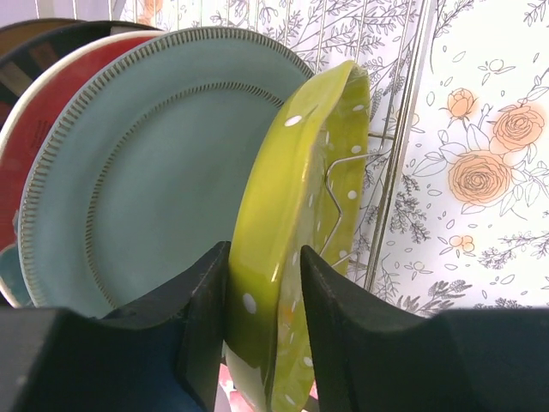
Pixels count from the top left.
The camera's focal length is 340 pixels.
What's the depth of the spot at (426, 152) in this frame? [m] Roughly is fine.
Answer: About 0.26 m
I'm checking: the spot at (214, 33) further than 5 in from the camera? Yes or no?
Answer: Yes
